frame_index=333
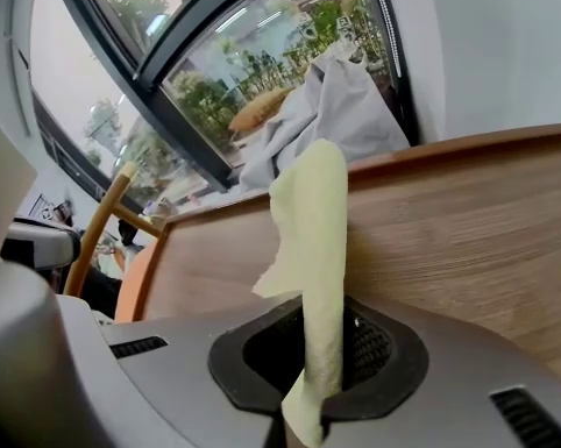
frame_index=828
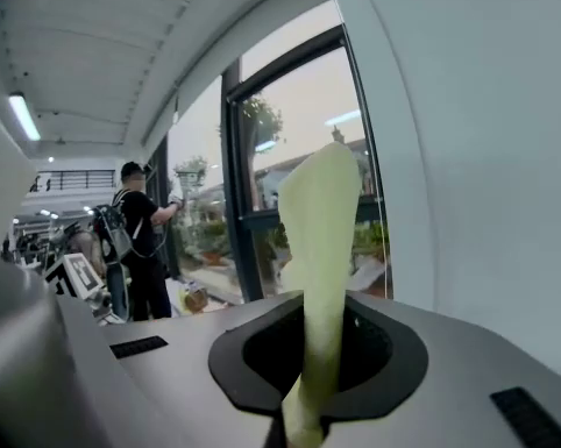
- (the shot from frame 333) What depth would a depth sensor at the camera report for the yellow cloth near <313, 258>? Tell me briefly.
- 8.0 cm, roughly.
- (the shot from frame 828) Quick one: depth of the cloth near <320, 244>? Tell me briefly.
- Roughly 8.2 cm from the viewpoint.
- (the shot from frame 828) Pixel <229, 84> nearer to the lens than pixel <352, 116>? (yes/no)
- no
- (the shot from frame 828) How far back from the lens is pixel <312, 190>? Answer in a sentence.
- That's 9.1 cm.
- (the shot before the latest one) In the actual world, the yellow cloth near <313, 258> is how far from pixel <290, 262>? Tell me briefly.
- Around 5.3 cm.
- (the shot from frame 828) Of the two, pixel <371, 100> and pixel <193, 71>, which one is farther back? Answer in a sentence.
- The farther one is pixel <193, 71>.
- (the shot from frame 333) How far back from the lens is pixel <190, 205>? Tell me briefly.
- Roughly 116.7 cm from the viewpoint.
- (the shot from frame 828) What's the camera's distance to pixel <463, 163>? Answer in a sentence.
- That's 21.0 cm.
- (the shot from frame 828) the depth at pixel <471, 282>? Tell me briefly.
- Looks like 23.2 cm.
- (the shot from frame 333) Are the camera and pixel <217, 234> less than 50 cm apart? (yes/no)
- yes
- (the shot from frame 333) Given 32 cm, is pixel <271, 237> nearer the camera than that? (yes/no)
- yes
